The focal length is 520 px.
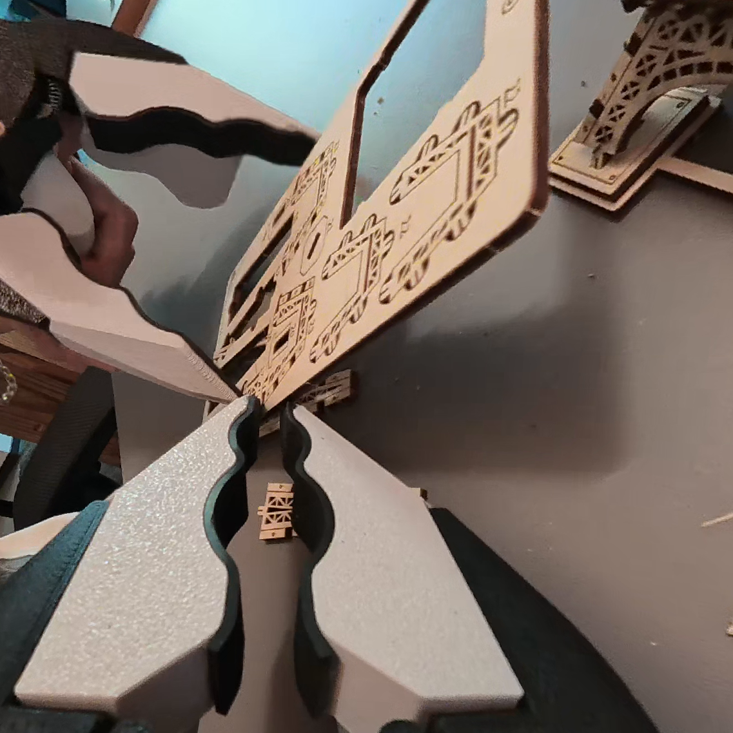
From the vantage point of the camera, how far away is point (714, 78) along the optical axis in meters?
0.107

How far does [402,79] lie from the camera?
21.6 centimetres

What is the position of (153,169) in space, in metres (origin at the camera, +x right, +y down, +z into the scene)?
(-0.090, -0.078, 0.216)

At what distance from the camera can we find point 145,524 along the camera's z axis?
0.263 feet

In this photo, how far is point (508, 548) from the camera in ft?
0.375

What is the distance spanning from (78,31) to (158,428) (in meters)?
0.157

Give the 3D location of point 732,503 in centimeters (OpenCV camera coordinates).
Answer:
(5.9, 2.5, 9.7)

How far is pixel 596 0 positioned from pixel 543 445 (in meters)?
0.122

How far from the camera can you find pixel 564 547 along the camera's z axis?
0.108 m

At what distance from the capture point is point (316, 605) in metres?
0.070

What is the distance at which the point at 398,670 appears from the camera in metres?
0.063

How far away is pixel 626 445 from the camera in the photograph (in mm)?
111

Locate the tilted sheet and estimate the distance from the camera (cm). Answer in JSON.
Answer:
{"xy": [514, 113], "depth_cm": 8.8}
